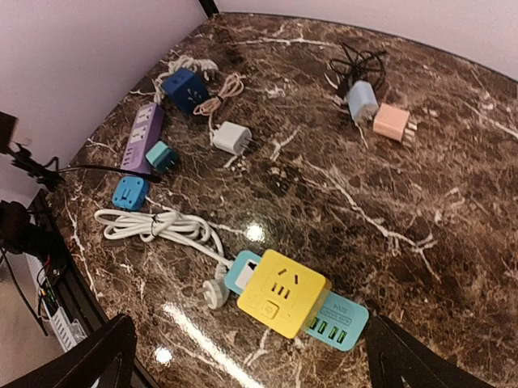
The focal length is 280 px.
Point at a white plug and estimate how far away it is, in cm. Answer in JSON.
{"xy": [232, 137], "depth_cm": 39.8}
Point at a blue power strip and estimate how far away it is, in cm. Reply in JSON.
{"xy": [338, 323], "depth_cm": 24.3}
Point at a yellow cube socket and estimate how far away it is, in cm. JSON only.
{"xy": [285, 294], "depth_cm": 21.6}
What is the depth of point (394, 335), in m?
0.075
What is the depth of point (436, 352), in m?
0.216
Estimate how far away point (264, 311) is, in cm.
21.4
